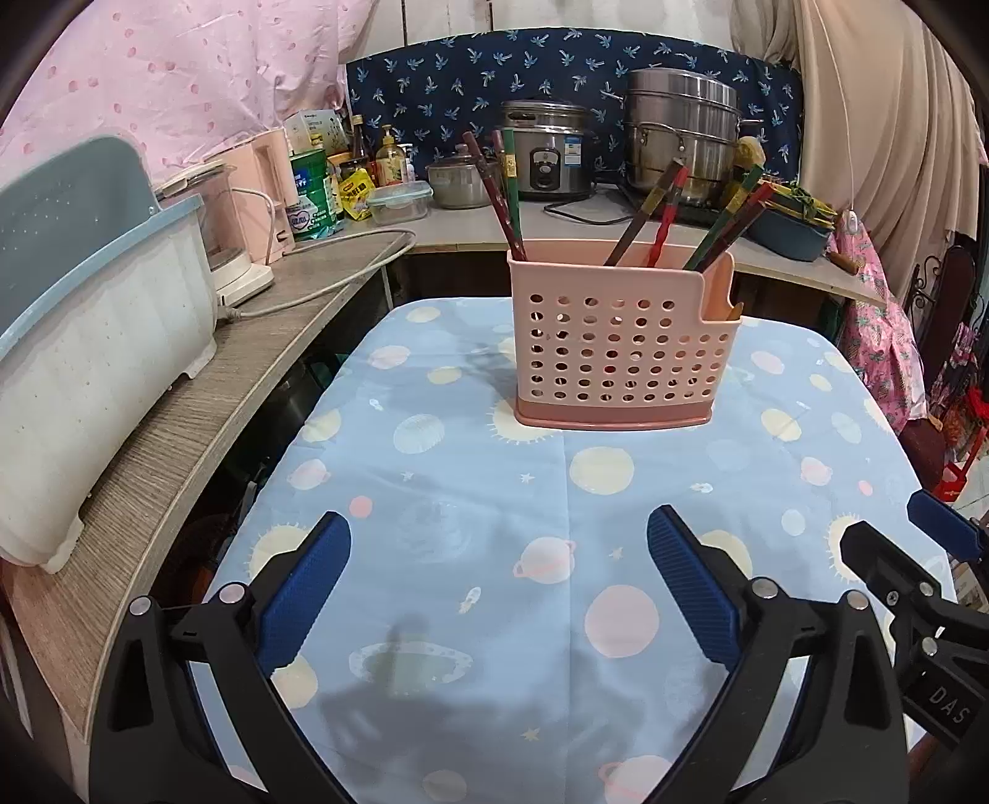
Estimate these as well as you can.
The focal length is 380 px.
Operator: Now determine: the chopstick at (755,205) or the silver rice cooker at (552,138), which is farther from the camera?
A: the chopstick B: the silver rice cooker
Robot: B
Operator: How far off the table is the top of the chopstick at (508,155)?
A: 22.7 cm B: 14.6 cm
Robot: A
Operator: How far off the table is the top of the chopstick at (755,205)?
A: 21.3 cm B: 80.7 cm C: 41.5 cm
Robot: A
